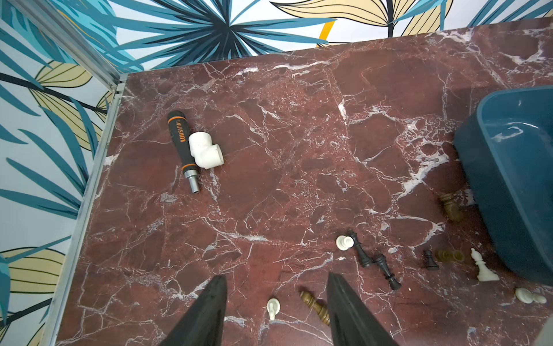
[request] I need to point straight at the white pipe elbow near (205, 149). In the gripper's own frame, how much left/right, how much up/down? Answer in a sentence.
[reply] The sideways and vertical offset from the gripper's axis to the white pipe elbow near (205, 149) is 11.8 centimeters left and 2.8 centimeters down.
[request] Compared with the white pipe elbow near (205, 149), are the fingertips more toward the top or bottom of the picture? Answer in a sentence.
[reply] The fingertips are closer to the bottom edge than the white pipe elbow near (205, 149).
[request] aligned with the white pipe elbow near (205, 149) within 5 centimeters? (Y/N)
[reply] N
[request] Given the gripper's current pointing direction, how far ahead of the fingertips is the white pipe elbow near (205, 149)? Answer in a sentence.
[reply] Only counting the approach direction, the white pipe elbow near (205, 149) is forward of the fingertip plane by 24.2 centimeters.
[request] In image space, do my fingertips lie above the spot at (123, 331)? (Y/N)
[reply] Y.
